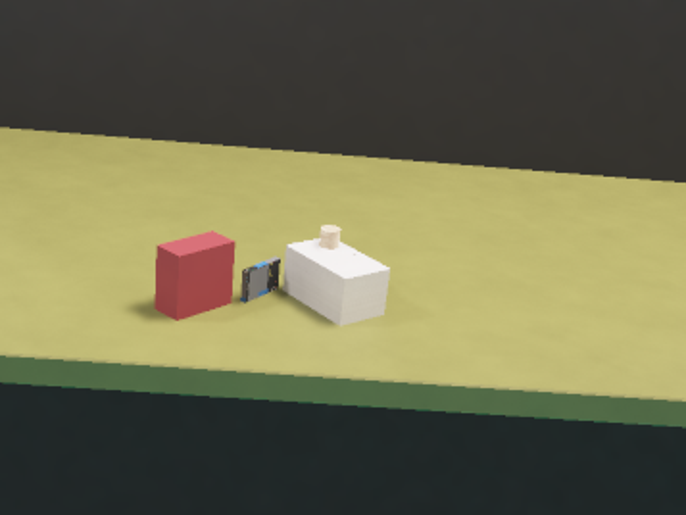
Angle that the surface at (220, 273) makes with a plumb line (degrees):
0°
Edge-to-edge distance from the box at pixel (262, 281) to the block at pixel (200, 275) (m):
0.01 m
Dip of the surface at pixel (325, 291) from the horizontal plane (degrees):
90°
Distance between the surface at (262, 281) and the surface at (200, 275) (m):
0.08 m
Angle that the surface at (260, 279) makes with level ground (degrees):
89°
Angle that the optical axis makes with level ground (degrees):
22°
